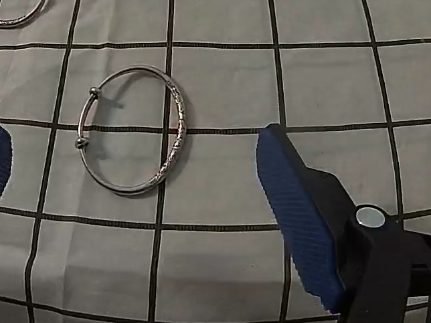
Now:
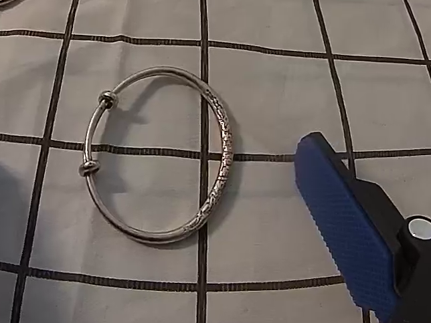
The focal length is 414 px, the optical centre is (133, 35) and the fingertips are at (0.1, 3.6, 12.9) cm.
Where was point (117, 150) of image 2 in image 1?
[103, 129]
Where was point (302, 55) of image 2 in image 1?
[253, 47]
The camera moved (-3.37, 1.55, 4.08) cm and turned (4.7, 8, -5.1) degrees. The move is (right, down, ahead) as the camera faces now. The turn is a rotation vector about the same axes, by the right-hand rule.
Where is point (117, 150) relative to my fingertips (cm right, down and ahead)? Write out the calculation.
Match in image 1: (103, 129)
Lens distortion: small
With the camera's turn undone = (103, 129) rotated by (-4.7, -8, 5.1) degrees = (32, 162)
Disparity in x = 32 - 117 = -85 px
Pixels from centre = 32 - 133 = -101 px
Depth = (focal length * move right - pixels from centre * move ahead) / disparity = (414 * (-3.37) - (-101) * 4.08) / (-85) = (-1395.18 - (-412.08)) / (-85) = -983.1 / (-85) = 11.6 cm
Right of the camera = (x - centre x) * depth / focal length = (117 - 133) * 11.6 / 414 = -0.4 cm
Down from the camera = (y - centre y) * depth / focal length = (150 - 35) * 11.6 / 414 = 3.2 cm
From the fingertips = (right, down, depth) - fingertips = (-0.4, 3.2, 11.6) - (0.1, 3.6, 12.9) = (-0.5, -0.4, -1.3) cm
Between the fingers? yes
